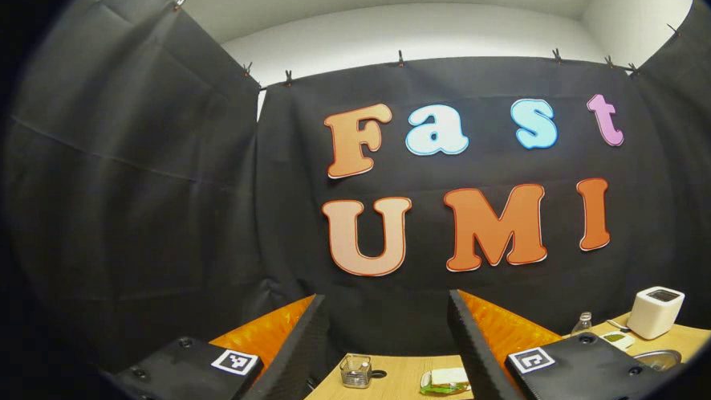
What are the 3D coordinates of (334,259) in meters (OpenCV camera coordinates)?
(-0.076, 0.232, 0.868)

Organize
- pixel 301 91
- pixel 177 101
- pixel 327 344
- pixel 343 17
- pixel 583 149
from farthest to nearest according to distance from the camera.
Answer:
pixel 343 17 > pixel 301 91 > pixel 327 344 > pixel 583 149 > pixel 177 101

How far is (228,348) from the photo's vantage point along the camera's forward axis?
85mm

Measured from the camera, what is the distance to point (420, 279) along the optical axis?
0.77 m

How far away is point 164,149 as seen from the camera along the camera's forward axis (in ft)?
1.75

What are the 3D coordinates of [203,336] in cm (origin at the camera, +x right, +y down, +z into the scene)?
(-43.3, 43.6, 52.1)

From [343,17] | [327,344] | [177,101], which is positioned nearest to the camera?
[177,101]

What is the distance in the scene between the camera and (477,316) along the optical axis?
109mm

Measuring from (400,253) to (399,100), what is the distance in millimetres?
633

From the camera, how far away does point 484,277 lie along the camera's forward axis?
0.71 m

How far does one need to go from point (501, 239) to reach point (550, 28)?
2189mm

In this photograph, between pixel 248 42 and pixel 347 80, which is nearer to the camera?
pixel 347 80

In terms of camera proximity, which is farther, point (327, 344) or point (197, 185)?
point (327, 344)

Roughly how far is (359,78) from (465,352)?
3.658 feet

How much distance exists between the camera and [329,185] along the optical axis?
918 mm

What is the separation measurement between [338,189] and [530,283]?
768mm

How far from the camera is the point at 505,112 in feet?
2.50

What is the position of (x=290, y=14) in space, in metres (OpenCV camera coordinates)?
(-0.708, -2.026, 1.826)

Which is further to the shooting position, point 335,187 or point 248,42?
point 248,42

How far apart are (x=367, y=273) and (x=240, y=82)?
0.98 m

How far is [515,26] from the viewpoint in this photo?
1.32 metres

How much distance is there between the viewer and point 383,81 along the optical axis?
94.3 cm

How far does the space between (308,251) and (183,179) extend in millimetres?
517
